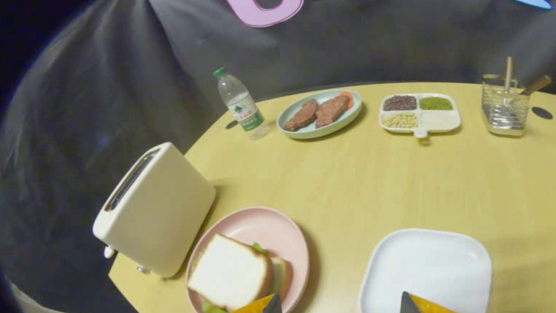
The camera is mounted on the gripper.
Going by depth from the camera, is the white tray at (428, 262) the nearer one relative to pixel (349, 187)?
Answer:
Yep
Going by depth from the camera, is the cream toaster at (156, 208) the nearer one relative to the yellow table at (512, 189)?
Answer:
Nope
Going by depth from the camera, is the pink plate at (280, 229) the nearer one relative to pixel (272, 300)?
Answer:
Nope
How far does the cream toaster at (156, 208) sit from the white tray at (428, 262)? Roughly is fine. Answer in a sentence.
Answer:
The segment joining the white tray at (428, 262) and the cream toaster at (156, 208) has a length of 41 cm.
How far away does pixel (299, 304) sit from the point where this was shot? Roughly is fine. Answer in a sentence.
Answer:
Seen from the camera, pixel (299, 304) lies at a depth of 23 cm.
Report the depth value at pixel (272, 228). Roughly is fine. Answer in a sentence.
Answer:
The camera sees pixel (272, 228) at a depth of 34 cm.
